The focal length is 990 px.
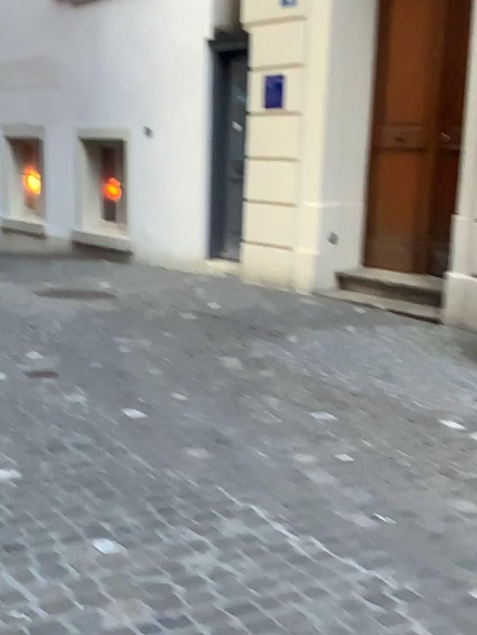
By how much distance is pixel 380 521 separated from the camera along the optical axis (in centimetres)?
362

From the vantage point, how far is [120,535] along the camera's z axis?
3.18m

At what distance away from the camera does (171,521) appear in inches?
133

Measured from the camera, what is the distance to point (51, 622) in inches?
101
